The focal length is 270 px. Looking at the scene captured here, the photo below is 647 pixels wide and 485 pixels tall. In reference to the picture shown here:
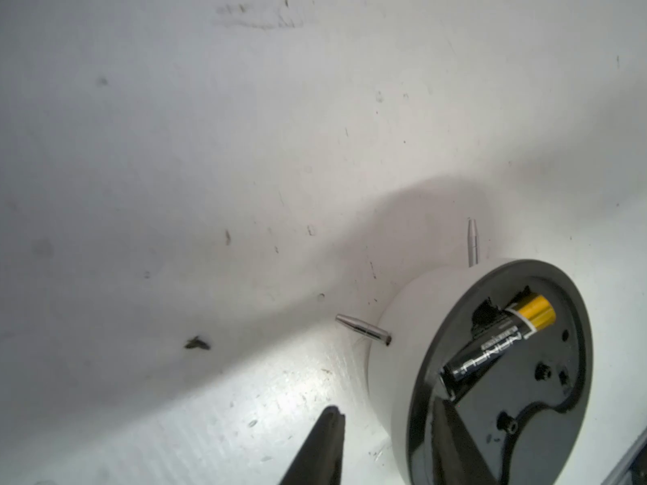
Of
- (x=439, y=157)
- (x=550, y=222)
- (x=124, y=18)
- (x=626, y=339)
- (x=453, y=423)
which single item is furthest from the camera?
(x=626, y=339)

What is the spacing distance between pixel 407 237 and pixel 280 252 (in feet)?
0.225

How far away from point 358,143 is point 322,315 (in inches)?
3.17

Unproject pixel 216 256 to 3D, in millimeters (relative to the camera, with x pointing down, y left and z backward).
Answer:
(6, 42, -117)

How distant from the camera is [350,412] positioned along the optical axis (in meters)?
0.140

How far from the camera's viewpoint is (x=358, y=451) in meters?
0.142

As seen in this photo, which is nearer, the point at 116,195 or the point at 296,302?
the point at 116,195

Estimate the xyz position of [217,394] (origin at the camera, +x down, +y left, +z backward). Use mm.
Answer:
(61, 44, -120)

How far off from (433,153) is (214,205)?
114mm

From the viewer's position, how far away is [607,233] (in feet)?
0.684

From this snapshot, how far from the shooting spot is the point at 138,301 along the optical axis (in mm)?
110

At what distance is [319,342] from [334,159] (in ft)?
0.272

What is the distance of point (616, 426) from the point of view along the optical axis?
9.47 inches

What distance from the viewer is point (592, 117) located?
0.191 m

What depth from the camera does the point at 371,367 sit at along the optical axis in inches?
5.30

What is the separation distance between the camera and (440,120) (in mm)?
148

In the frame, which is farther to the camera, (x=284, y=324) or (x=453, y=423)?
(x=284, y=324)

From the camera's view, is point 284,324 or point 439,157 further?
point 439,157

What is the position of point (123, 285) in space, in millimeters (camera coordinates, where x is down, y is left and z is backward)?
(15, 71, -109)

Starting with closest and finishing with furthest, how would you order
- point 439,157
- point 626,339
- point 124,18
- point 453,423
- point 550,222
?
point 453,423 → point 124,18 → point 439,157 → point 550,222 → point 626,339

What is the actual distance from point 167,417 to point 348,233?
0.104 m

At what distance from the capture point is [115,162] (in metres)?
0.107

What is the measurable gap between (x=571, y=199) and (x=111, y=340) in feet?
0.952
